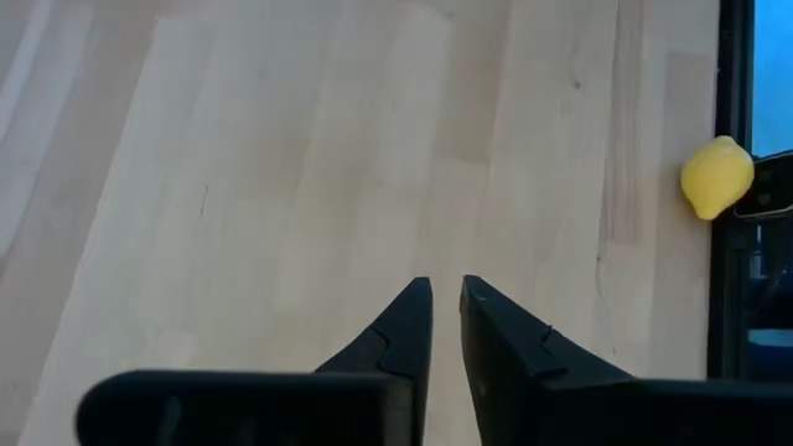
[request] how far is the hand from the yellow lemon at the finger tips
Measure in cm. Roughly is fine. Don't use digits.
[reply] Thirty centimetres
